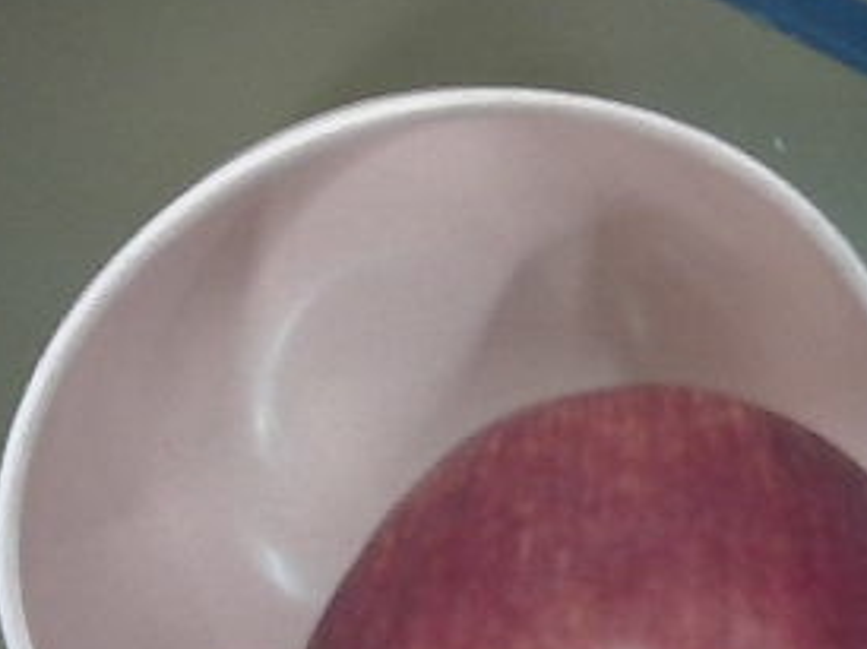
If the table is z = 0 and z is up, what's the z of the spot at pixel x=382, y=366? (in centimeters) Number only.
0.0
